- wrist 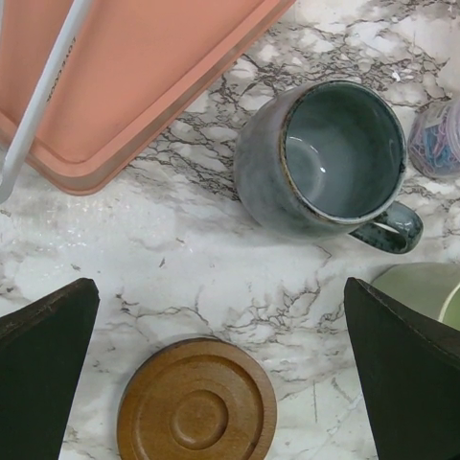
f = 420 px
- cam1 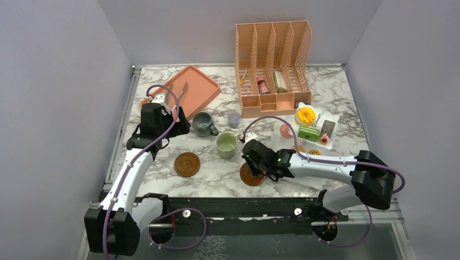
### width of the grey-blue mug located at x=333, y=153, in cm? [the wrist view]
About 10 cm

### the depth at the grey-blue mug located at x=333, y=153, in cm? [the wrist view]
About 30 cm

